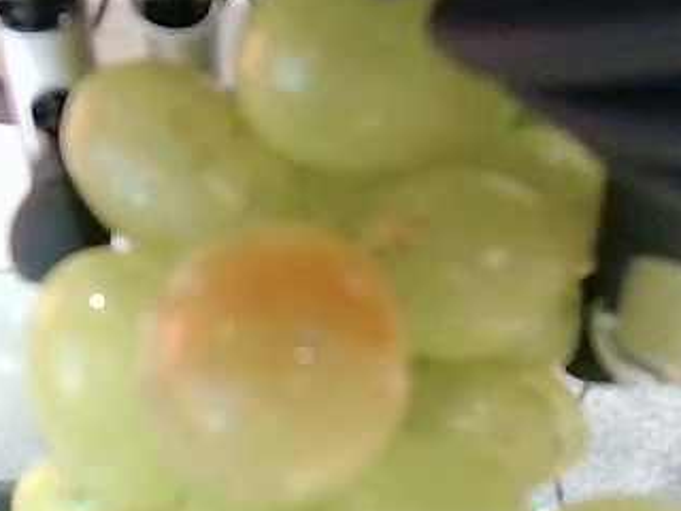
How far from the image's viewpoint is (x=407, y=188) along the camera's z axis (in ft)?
0.259

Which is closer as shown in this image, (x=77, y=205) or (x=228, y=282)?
(x=228, y=282)

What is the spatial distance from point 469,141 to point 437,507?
42mm

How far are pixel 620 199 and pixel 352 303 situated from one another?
33 millimetres

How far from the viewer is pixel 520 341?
0.082 metres

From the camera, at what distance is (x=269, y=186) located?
0.079 m

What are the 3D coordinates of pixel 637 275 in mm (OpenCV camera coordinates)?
(34, 3, 83)

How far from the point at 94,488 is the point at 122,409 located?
1.5 cm

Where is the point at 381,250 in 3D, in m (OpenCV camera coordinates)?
(0.004, -0.001, 0.077)

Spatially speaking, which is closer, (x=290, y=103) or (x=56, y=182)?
(x=290, y=103)

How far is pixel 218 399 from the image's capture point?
0.208ft

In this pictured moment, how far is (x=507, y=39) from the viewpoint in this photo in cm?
6.2

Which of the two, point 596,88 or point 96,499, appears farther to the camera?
point 96,499

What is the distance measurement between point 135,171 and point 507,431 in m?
0.055

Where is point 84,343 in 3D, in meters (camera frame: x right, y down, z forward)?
(-0.032, 0.011, 0.076)

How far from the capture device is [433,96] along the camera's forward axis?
75mm

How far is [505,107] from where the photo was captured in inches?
3.11

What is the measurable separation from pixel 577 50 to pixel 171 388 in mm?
49

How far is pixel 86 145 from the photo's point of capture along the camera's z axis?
82mm

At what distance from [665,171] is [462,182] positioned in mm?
20

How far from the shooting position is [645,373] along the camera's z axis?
94 mm
